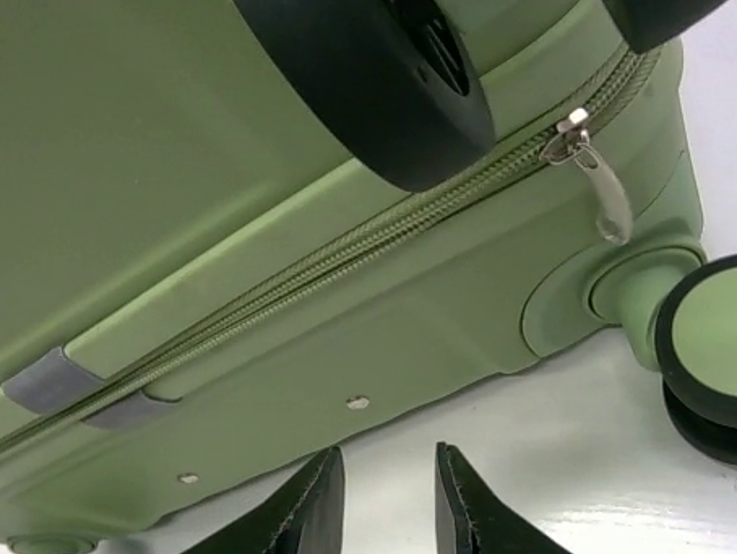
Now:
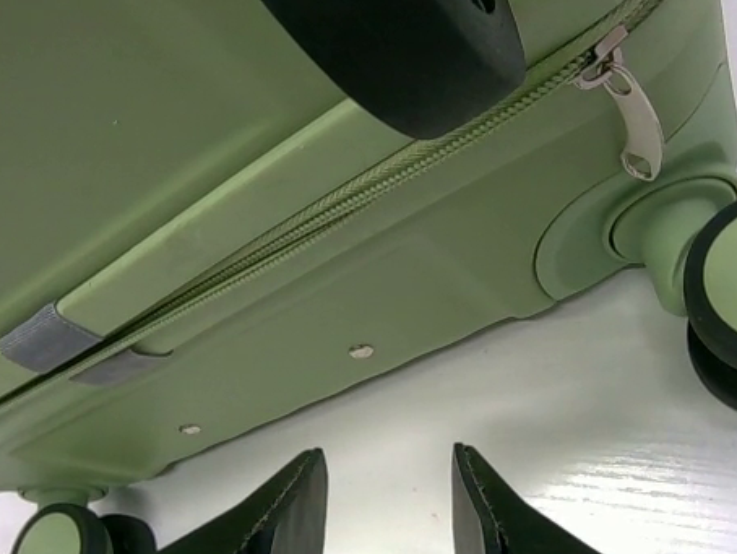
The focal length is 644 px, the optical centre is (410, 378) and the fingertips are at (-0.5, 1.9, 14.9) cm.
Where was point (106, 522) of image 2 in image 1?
out of view
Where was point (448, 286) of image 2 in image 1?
[440, 343]
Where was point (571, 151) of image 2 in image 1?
[552, 222]
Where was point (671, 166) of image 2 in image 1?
[642, 237]
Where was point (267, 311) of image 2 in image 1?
[269, 360]
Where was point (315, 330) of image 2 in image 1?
[314, 381]
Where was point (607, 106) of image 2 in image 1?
[583, 182]
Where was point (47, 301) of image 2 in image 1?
[54, 345]
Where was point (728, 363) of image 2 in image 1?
[697, 412]
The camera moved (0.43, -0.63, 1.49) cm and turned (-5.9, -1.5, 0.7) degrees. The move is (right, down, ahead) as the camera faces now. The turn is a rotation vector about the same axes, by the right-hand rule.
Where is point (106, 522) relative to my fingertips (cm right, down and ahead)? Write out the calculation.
Same point in image 1: out of view, so can't triangulate
Estimated depth: about 33.1 cm
Right of the camera: about -15.8 cm
Down from the camera: about 7.5 cm
From the fingertips = (right, down, depth) - fingertips = (-15.8, 7.5, 33.1) - (-0.5, 1.9, 14.9) = (-15.3, 5.6, 18.2) cm
Between the fingers? no
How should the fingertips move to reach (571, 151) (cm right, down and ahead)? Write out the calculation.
Same point in image 1: (552, 222)
Lens distortion: small
With the camera's turn undone = (552, 222) rotated by (5.9, 1.5, -0.7) degrees = (572, 147)
Shift in y = 147 - 151 = -4 px, too small to triangulate
Estimated depth: about 16.0 cm
Right of the camera = (x - centre x) * depth / focal length = (571 - 410) * 16.0 / 644 = 4.0 cm
Down from the camera = (y - centre y) * depth / focal length = (151 - 378) * 16.0 / 644 = -5.6 cm
From the fingertips = (right, down, depth) - fingertips = (4.0, -5.6, 16.0) - (-0.5, 1.9, 14.9) = (4.5, -7.5, 1.1) cm
Between the fingers? no
